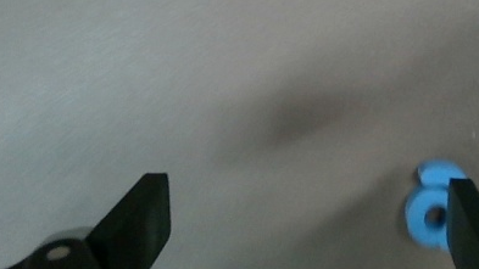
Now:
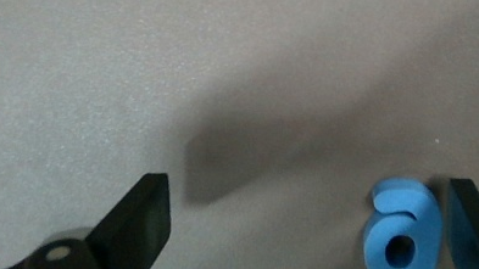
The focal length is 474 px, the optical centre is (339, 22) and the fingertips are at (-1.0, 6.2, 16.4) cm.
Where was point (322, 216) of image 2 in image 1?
[369, 184]
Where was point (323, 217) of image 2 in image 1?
[370, 185]
